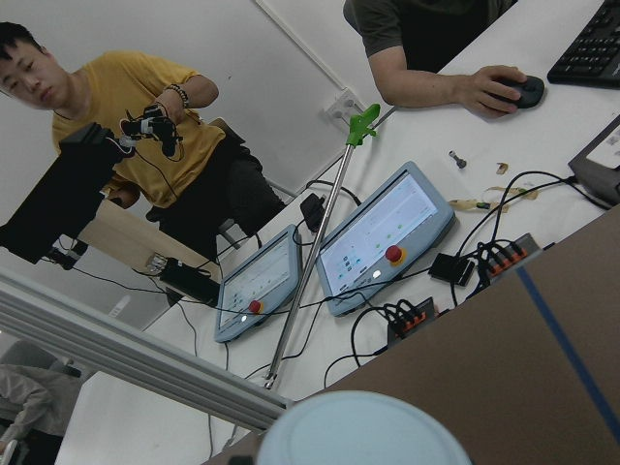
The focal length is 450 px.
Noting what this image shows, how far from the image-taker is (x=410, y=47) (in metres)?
1.270

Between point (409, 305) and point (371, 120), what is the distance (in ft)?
1.843

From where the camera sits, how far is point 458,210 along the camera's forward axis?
79.3cm

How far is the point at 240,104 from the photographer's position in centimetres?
232.3

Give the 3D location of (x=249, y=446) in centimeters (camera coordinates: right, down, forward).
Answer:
(-9.7, 33.7, 70.2)

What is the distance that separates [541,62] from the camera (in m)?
0.846

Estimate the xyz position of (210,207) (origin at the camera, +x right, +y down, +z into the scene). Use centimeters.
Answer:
(-36.9, -8.6, 164.7)

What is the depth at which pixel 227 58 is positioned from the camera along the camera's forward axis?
7.145 feet

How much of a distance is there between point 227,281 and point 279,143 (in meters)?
1.400

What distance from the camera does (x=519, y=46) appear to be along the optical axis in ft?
2.996

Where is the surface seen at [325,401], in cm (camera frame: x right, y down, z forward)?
(0.8, 9.7, 25.4)

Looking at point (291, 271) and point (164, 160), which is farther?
point (164, 160)

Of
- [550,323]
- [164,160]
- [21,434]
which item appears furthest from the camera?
[21,434]

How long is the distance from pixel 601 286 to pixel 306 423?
38.0 cm

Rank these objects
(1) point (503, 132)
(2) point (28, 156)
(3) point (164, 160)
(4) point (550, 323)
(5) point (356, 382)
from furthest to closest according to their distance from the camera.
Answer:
(2) point (28, 156), (3) point (164, 160), (1) point (503, 132), (5) point (356, 382), (4) point (550, 323)

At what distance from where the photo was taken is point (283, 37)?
2.149m

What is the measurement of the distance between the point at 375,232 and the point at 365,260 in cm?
6.3

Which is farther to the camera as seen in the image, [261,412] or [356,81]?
[356,81]

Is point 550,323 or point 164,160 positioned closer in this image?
point 550,323

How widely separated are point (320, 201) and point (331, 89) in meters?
1.386

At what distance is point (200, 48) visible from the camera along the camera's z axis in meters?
2.132

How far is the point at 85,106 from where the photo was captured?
1447 mm

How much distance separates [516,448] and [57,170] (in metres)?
1.075
